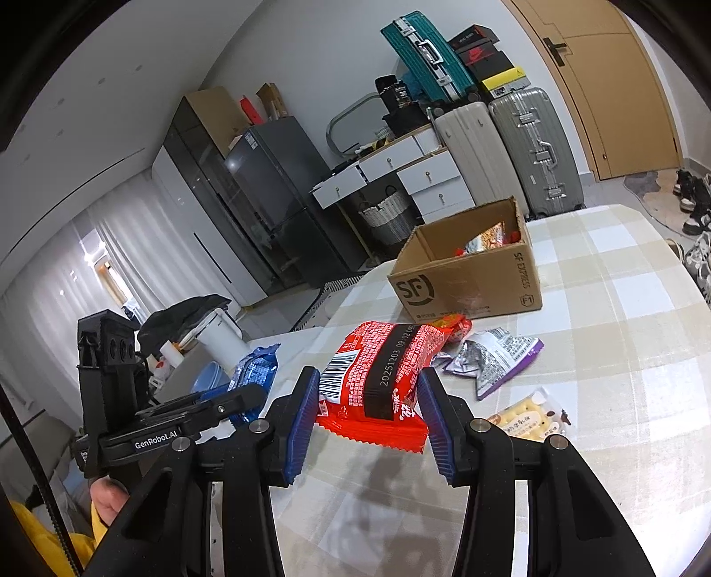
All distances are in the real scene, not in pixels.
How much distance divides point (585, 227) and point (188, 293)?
4.21m

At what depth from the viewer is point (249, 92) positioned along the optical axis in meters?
2.22

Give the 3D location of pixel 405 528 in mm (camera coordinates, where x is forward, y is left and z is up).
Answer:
(199, -36, -215)

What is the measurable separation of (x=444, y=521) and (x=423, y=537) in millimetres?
25

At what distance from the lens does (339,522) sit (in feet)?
0.77

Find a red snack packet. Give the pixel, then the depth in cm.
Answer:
[382,373], 12.9 cm

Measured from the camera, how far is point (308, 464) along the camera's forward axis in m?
0.33

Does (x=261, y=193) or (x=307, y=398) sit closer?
(x=307, y=398)

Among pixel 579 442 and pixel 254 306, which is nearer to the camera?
pixel 579 442

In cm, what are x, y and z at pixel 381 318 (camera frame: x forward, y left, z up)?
(55.5, -2.8, -2.2)

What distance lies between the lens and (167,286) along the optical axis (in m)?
3.09

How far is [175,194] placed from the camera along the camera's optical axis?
9.733 feet

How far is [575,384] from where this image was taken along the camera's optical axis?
0.22 meters

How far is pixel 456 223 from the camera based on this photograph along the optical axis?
48.3 centimetres

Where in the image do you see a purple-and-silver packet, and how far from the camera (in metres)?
(493, 360), 0.277 metres

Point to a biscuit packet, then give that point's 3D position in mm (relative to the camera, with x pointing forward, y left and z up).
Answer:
(529, 416), at (214, -154, -105)

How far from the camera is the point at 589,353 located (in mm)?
232

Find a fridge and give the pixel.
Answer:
(271, 199)

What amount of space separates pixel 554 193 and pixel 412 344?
1736mm

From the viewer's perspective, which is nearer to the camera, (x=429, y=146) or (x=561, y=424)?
(x=561, y=424)

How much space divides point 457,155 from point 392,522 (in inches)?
71.37
